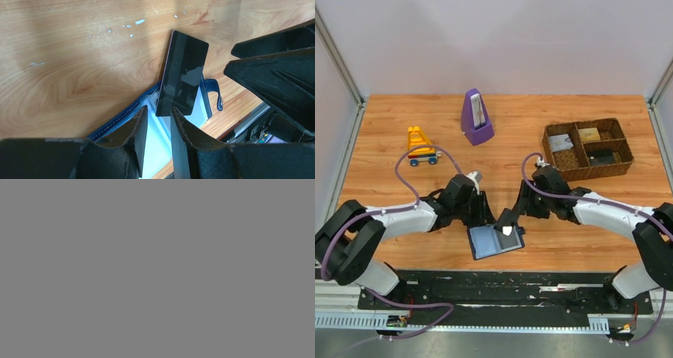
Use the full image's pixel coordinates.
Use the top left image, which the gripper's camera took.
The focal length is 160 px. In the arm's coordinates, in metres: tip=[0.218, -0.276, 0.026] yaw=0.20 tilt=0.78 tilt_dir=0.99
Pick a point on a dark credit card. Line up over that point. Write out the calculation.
Dark credit card: at (182, 78)
Going straight down, the gripper lands at: (149, 103)
Error right in the image: about 0.037 m
Error up in the image: about 0.022 m
Image right, in the arm's axes = (cos(yaw), sin(yaw)) = (cos(0.20), sin(0.20)) = (0.980, 0.199)
Image up, in the arm's axes = (-sin(yaw), cos(yaw)) = (-0.199, 0.980)
Move = error right * image right + error up * image up = 0.037 * (0.980, 0.199) + 0.022 * (-0.199, 0.980) = (0.032, 0.029) m
Target = tip + move = (0.218, -0.276) + (0.032, 0.029) = (0.250, -0.247) m
Length of the move = sqrt(0.032^2 + 0.029^2) = 0.043 m
Lined up before moving (within 0.02 m)? 0.043 >= 0.02, so no
